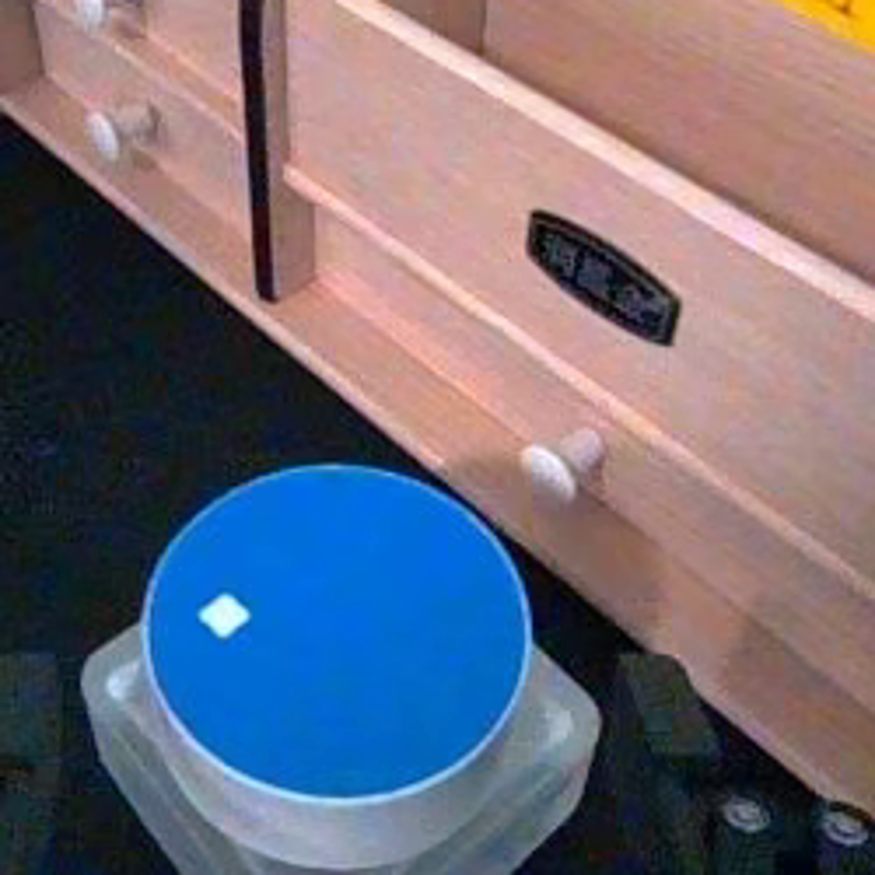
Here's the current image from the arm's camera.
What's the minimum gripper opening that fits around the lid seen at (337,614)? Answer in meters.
0.052m.
